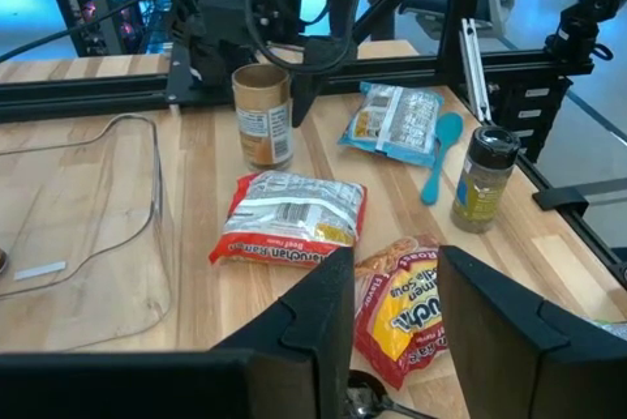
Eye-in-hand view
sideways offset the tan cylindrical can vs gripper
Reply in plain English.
0.118 meters to the left.
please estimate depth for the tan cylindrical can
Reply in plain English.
I'd say 0.438 meters.
